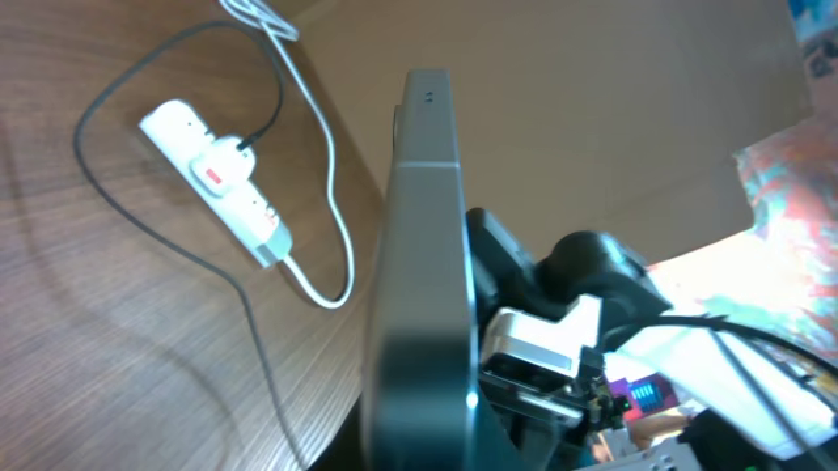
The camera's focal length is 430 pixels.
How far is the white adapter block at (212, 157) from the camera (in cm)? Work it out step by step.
True size ≈ 20.4 cm
Endpoints: (164, 103), (291, 246)
Apparent size = √((291 − 164)² + (246 − 103)²) = 191 px
Distance = focal length × true size ÷ apparent size = 430 × 20.4 ÷ 191 = 45.9 cm
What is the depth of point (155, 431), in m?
0.323
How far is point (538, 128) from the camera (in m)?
0.827
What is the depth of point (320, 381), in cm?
51.4
